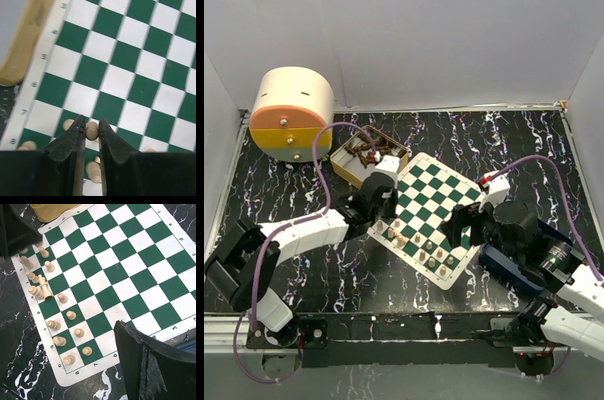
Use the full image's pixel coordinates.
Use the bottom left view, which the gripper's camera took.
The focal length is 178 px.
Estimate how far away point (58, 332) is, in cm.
34.2
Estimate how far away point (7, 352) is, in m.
0.130
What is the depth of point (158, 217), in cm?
34.8
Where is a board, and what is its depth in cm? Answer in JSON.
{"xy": [129, 265], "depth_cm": 33.9}
